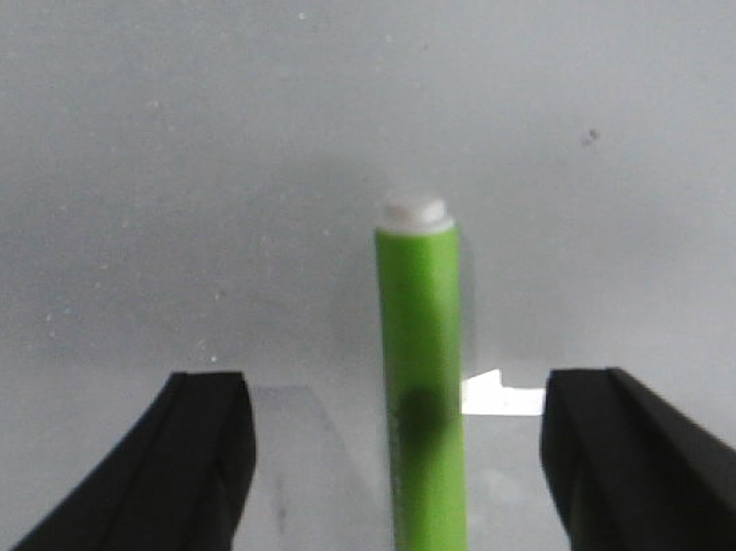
Operator: In the actual world, the point at (659, 261) is how far from the point at (709, 213)? Reply in plain English.
Robot: Around 14 millimetres.
Operator: In terms of depth, which comes first from the camera: the point at (63, 24) or the point at (20, 523)? Reply in plain English.
Robot: The point at (63, 24) is closer to the camera.
Operator: how far away is the point at (390, 64) from the camera in this shot
Reply in plain English.
Robot: Somewhere near 126 millimetres.
Operator: Tell me the distance between the point at (63, 24) and the point at (390, 64). Reply in plain English.
Robot: They're about 62 millimetres apart.
Operator: Judging from the image, how far is the point at (276, 345) from the point at (20, 523)? Reply in plain English.
Robot: The distance is about 70 millimetres.
Operator: How far is the point at (659, 261) from me, looking through this camera? Reply in plain English.
Robot: Depth: 136 millimetres.
Operator: Distance of the point at (213, 165) from the lens? Reply in plain English.
Robot: About 131 millimetres from the camera.
